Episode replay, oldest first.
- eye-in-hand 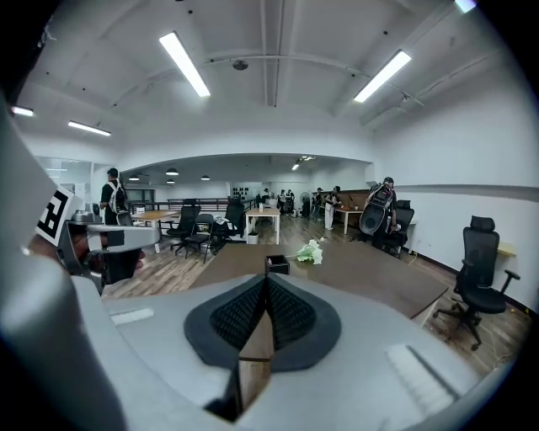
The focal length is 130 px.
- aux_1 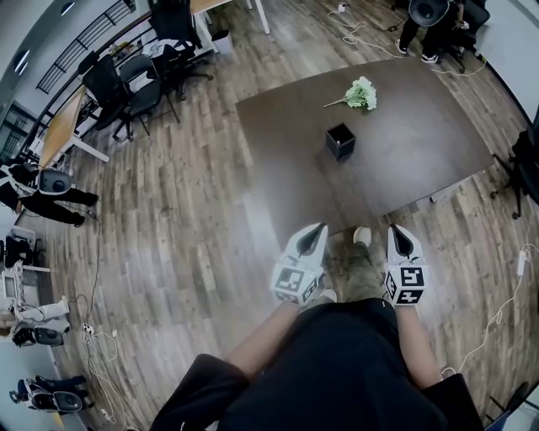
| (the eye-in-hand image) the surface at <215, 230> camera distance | 243 centimeters |
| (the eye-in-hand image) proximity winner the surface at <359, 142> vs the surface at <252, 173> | the surface at <359, 142> |
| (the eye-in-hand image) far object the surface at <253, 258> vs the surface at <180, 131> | the surface at <180, 131> |
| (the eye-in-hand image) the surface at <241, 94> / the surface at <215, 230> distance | 323 centimeters |
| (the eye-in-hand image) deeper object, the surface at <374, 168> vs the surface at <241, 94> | the surface at <374, 168> |
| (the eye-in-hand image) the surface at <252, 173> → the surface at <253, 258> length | 494 centimeters |
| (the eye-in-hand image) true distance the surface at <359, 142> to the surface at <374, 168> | 79 centimeters |
